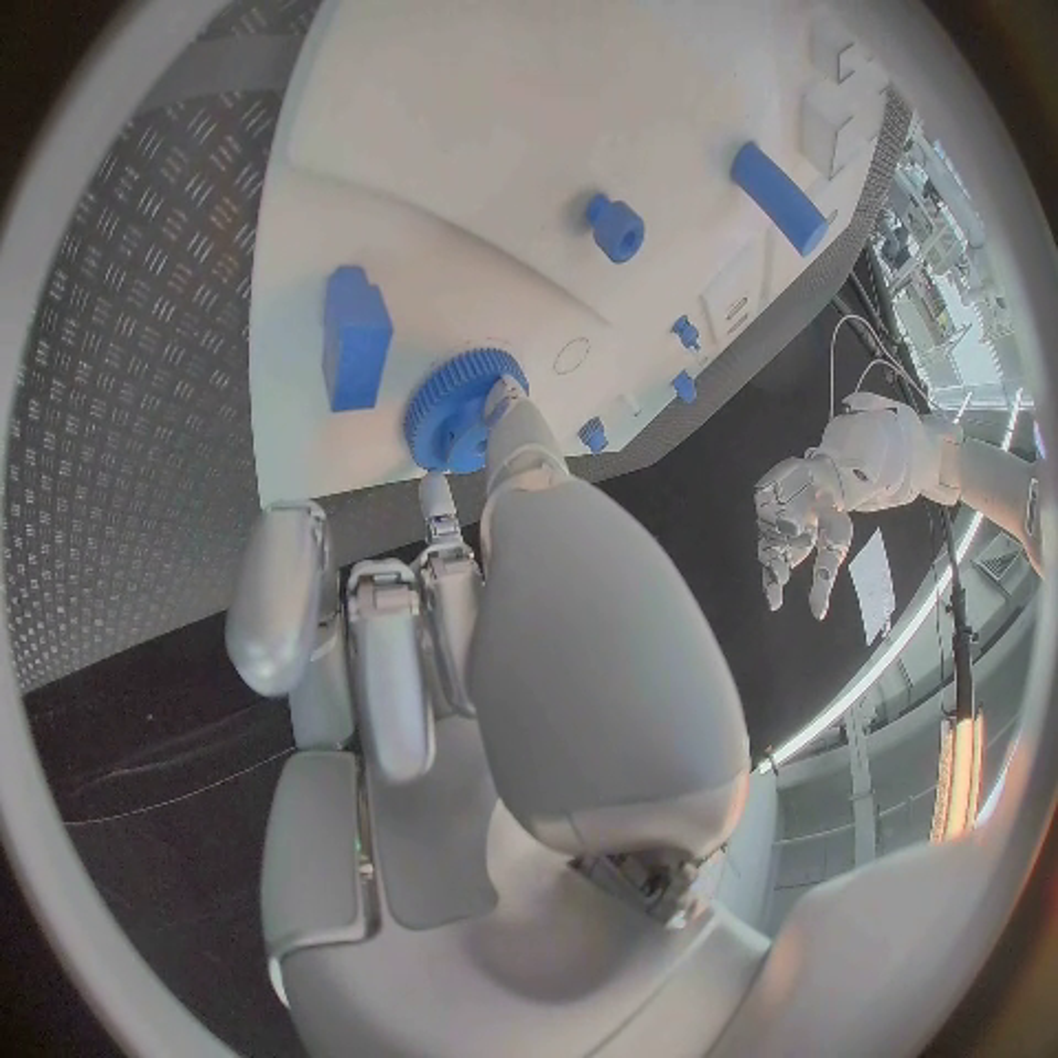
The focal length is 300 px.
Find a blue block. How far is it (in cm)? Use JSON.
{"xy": [353, 336], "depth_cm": 5.1}
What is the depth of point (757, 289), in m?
0.17
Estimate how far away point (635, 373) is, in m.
0.21
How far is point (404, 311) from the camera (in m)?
0.08
